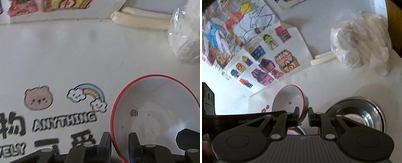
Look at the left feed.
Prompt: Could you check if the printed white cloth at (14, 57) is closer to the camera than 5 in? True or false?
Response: false

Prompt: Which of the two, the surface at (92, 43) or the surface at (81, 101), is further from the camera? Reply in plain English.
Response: Comparing the surface at (92, 43) with the surface at (81, 101), the object at greater depth is the surface at (92, 43).

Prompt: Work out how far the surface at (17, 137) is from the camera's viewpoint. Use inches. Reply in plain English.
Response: From the viewpoint of this photo, the surface at (17, 137) is 8.8 in away.

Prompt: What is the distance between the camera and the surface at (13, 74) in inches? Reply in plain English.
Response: The estimated depth of the surface at (13, 74) from the camera is 10.0 in.

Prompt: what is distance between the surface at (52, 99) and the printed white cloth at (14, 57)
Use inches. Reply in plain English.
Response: The 3D distance between the surface at (52, 99) and the printed white cloth at (14, 57) comes to 3.4 in.

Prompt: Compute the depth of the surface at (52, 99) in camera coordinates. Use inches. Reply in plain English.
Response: Seen from the camera, the surface at (52, 99) lies at a depth of 10.2 in.

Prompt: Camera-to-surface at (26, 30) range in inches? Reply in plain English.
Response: In this image, the depth of the surface at (26, 30) is roughly 11.3 in.

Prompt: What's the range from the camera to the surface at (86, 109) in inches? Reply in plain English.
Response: Seen from the camera, the surface at (86, 109) lies at a depth of 10.5 in.

